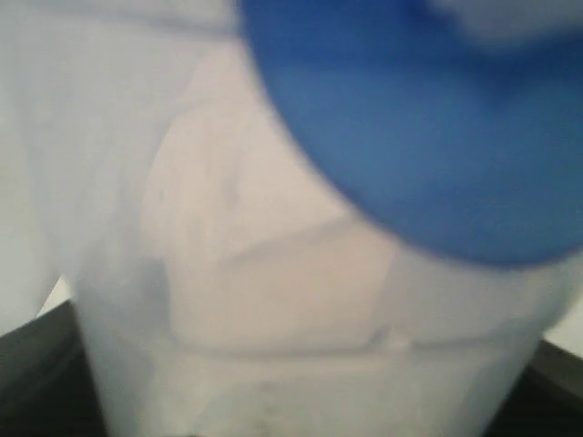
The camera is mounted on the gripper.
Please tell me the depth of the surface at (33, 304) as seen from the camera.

449 millimeters

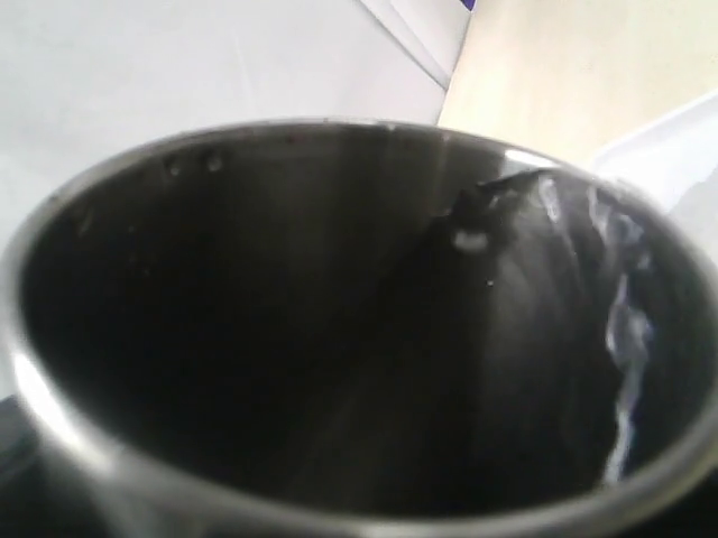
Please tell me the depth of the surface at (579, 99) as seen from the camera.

505 millimeters

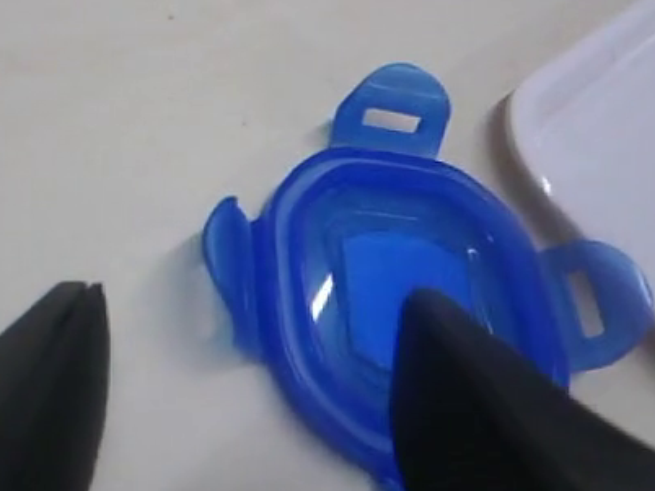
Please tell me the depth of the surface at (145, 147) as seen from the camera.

191 millimeters

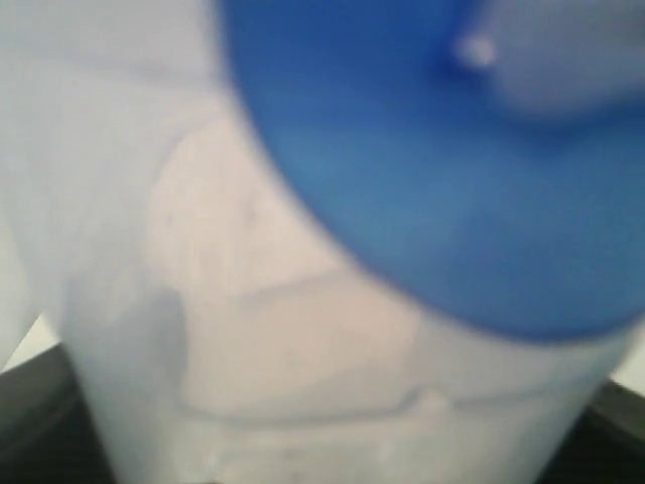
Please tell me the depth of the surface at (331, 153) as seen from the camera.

256 millimeters

